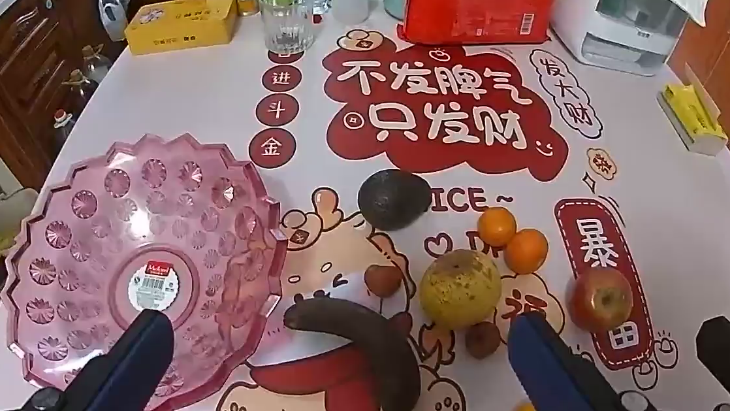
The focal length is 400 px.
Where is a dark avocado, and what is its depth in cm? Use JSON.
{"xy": [394, 199], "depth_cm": 36.4}
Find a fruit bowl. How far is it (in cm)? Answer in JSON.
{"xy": [143, 274], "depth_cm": 35.6}
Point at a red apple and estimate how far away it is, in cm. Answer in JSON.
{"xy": [600, 298], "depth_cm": 29.8}
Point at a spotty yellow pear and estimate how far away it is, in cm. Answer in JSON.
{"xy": [460, 289], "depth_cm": 30.0}
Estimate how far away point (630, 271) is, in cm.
36.4
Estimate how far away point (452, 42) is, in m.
0.59
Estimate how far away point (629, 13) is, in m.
0.49
